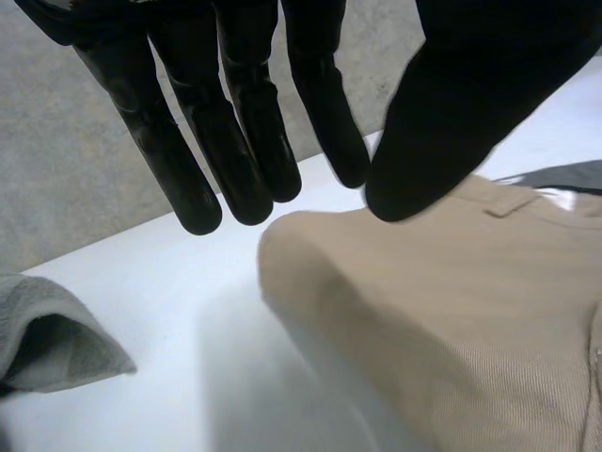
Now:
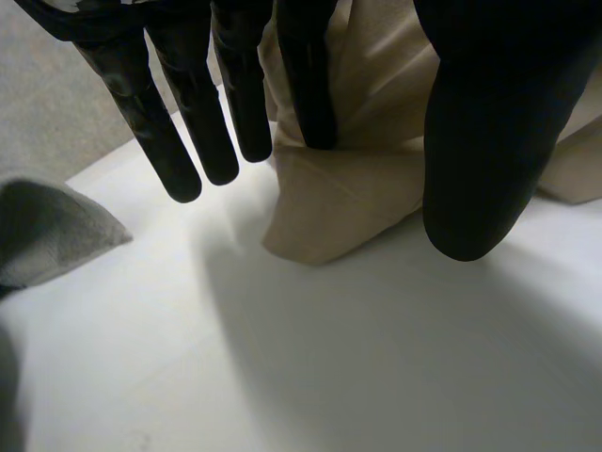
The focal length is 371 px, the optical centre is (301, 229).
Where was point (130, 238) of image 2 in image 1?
[135, 369]
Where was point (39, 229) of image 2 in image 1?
[57, 342]
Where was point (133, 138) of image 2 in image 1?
[147, 221]
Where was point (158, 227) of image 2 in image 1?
[161, 364]
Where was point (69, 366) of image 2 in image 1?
out of view
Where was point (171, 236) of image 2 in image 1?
[171, 382]
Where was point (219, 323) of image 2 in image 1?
out of view
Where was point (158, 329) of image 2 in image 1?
out of view
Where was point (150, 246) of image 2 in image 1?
[152, 386]
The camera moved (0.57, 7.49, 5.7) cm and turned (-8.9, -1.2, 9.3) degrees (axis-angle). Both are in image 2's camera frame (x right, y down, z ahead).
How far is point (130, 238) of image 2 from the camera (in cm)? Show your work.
Same point in image 1: (135, 369)
Lens distortion: small
With the camera's turn undone = (135, 369) rotated by (8.9, 1.2, -9.3) degrees = (171, 328)
Shift in y = 328 - 238 = 90 px
Pixels from centre = 328 - 229 = 99 px
Depth = (focal length × move down - pixels from centre × move ahead) / shift = (371 × 7.49 - 99 × 5.7) / 90 = (2778.79 - 564.3) / 90 = 2214.49 / 90 = 24.6 cm
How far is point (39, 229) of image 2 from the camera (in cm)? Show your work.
Same point in image 1: (57, 342)
Lens distortion: small
With the camera's turn undone = (57, 342) rotated by (8.9, 1.2, -9.3) degrees = (93, 315)
Shift in y = 315 - 229 = 86 px
Pixels from centre = 315 - 229 = 86 px
Depth = (focal length × move down - pixels from centre × move ahead) / shift = (371 × 7.49 - 86 × 5.7) / 86 = (2778.79 - 490.2) / 86 = 2288.59 / 86 = 26.6 cm
